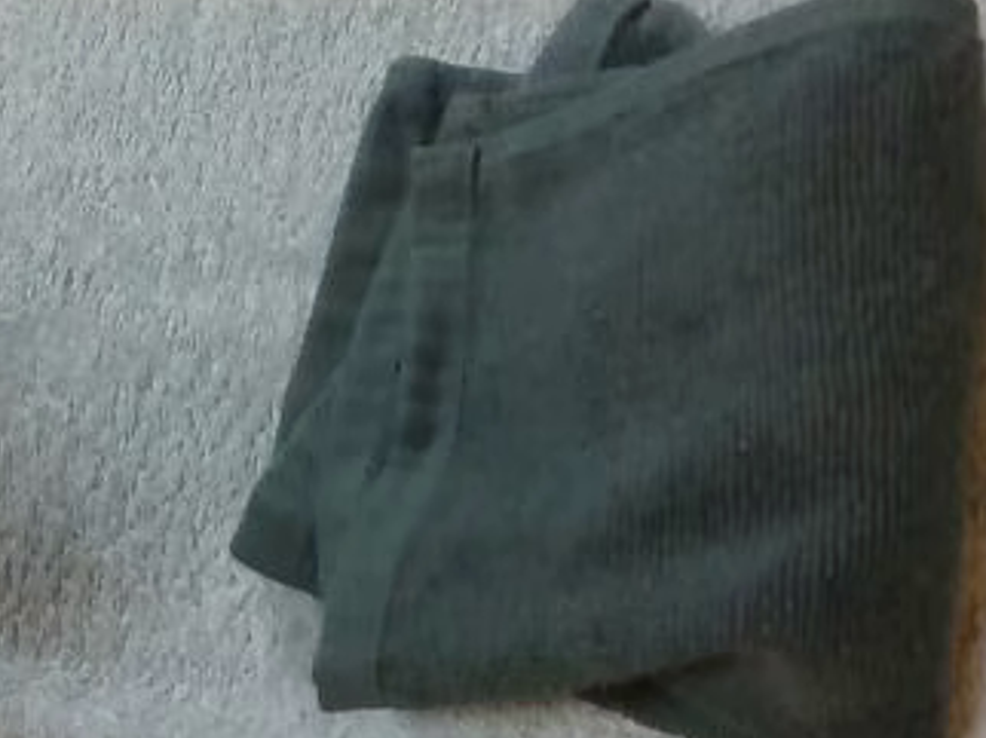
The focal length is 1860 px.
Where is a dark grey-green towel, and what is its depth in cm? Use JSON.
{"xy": [626, 427], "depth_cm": 34.5}
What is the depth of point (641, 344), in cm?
34.8
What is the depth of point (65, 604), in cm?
44.3
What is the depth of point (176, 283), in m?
0.451
